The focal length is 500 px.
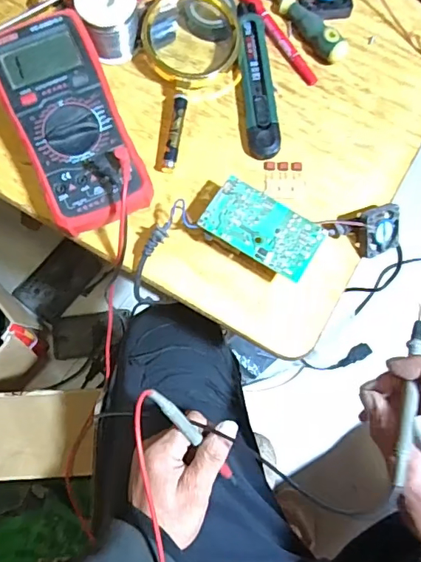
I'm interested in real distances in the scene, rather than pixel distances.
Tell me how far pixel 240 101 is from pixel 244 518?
401mm

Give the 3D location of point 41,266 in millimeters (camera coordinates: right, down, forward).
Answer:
(-333, -28, 983)

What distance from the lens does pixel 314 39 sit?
1.564 feet

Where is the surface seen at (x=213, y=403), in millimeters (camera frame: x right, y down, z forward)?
(3, 126, 509)

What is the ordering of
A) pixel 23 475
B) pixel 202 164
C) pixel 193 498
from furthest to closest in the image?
1. pixel 23 475
2. pixel 202 164
3. pixel 193 498

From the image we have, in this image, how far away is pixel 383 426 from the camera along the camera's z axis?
1.147 feet

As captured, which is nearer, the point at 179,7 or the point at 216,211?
the point at 216,211

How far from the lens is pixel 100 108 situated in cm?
41.9

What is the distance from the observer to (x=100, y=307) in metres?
0.956

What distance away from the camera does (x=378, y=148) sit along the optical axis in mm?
462

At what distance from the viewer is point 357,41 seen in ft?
1.629

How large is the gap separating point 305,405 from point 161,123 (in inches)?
30.57

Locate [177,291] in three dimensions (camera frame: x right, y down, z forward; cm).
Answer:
(-2.8, 0.9, 42.6)

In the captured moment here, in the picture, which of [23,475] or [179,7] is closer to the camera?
[179,7]

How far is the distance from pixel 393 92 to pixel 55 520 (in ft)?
2.322

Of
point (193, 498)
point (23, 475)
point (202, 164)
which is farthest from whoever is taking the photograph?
point (23, 475)

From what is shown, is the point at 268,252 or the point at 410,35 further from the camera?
the point at 410,35

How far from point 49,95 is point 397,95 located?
32.1cm

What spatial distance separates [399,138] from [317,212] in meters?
0.106

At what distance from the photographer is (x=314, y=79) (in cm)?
48.0

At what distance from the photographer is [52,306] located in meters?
0.948

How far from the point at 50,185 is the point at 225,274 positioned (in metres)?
0.162

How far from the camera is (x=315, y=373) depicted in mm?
1073
